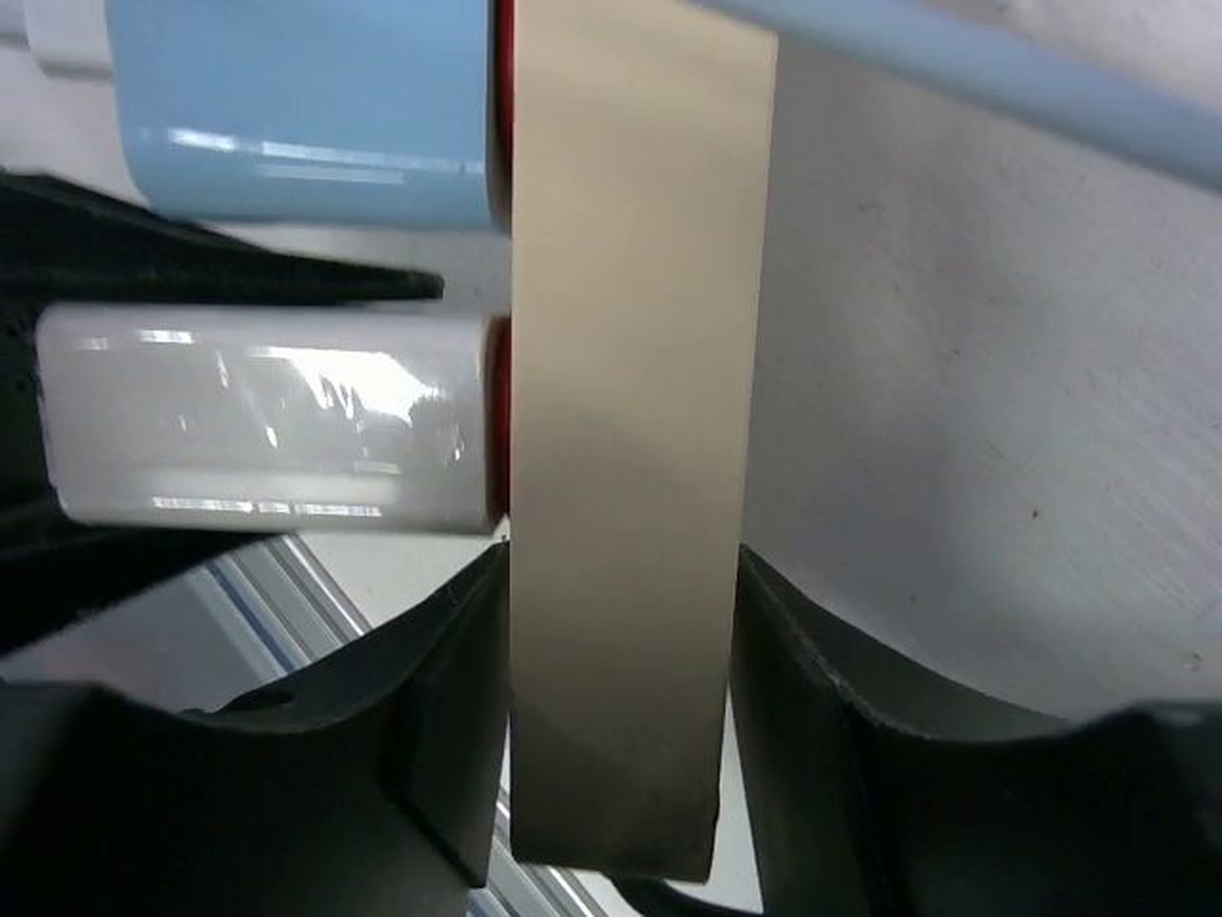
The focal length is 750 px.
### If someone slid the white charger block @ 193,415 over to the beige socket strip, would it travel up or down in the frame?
up

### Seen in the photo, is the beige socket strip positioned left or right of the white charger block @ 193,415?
right

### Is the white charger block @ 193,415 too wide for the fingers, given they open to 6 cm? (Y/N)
N

